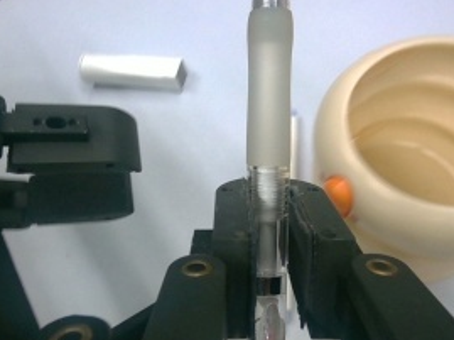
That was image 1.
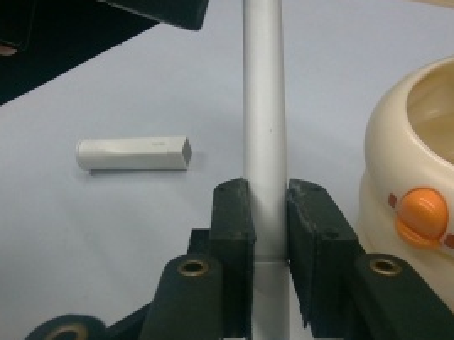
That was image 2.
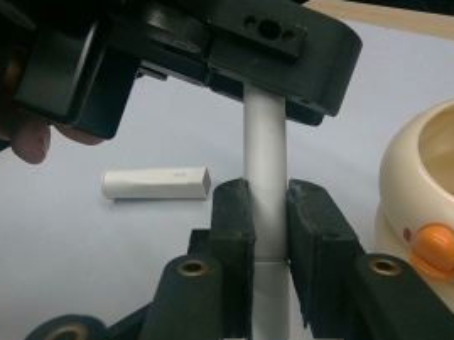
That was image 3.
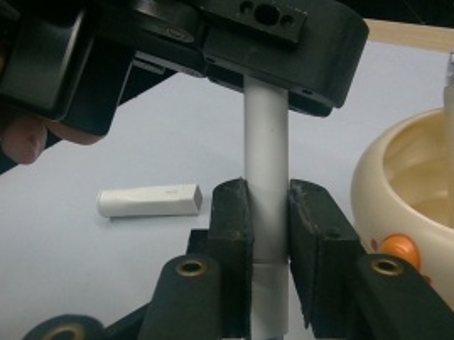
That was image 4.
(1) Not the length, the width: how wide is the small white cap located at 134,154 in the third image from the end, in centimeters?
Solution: 2.5cm.
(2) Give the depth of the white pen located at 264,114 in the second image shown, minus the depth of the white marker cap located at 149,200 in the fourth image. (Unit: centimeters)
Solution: -20.8cm.
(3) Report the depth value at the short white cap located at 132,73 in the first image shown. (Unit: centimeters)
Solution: 29.5cm.
